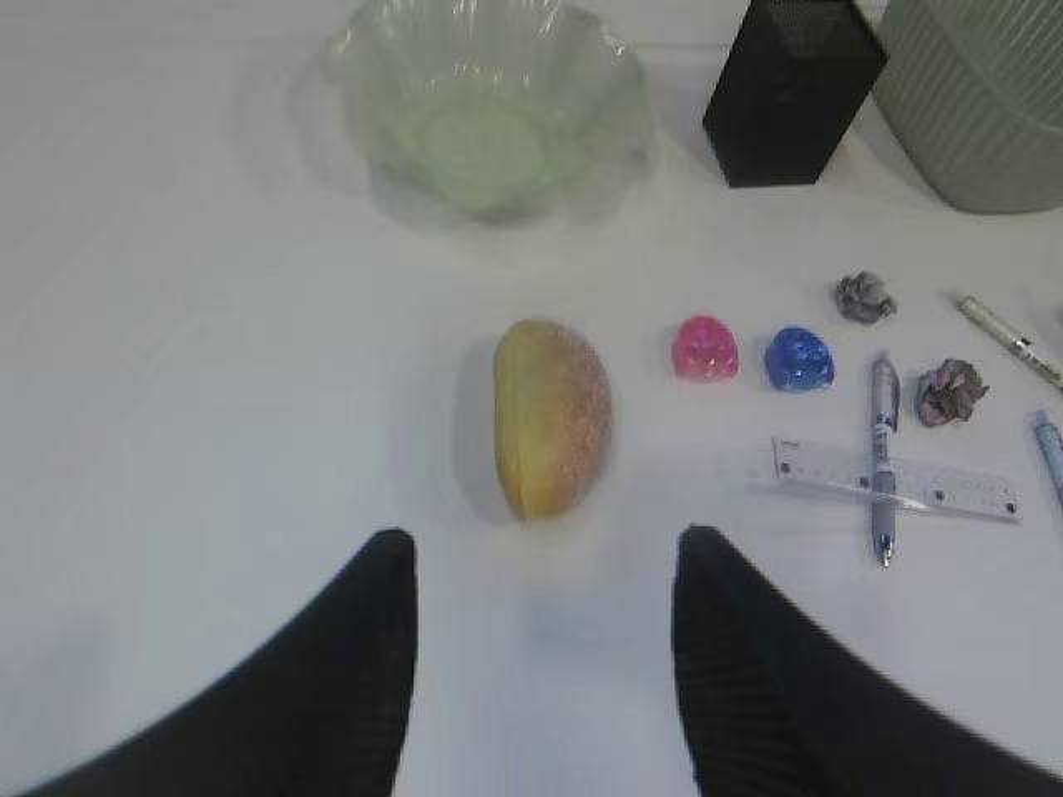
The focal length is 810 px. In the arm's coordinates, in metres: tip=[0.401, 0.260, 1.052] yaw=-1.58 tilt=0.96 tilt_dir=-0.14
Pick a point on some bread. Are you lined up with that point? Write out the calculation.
Bread: at (552, 417)
Spot straight below the gripper: below the image
Gap right in the image ≈ 0.048 m
Gap up in the image ≈ 0.161 m
Image right, in the arm's axes = (cos(yaw), sin(yaw)) = (cos(-1.58), sin(-1.58)) = (-0.009, -1.000)
Image up, in the arm's axes = (-sin(yaw), cos(yaw)) = (1.000, -0.009)
Move = gap right × image right + gap up × image up = 0.048 × (-0.009, -1.000) + 0.161 × (1.000, -0.009) = (0.161, -0.049) m
New position = tip + move = (0.401, 0.260) + (0.161, -0.049) = (0.562, 0.211) m
Length of the move = √(0.161² + (-0.049)²) = 0.168 m
Lined up (within 0.02 m)? 0.168 ≥ 0.02, so no
